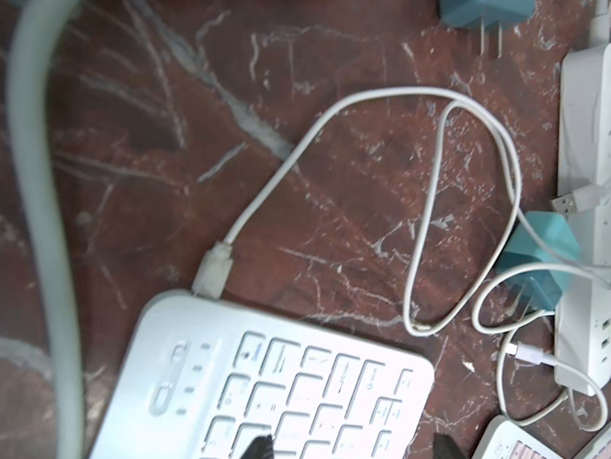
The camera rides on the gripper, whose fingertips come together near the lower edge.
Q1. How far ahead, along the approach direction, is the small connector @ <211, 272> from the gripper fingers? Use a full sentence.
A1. The approach-axis offset between the TCP and the small connector @ <211, 272> is 0.048 metres.

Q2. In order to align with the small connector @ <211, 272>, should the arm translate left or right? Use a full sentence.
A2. Relative to the end effector, the small connector @ <211, 272> falls on the left.

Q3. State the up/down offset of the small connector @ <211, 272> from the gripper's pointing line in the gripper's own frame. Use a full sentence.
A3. In the tool frame, the up-or-down offset from the tool line to the small connector @ <211, 272> is 0.025 metres up.

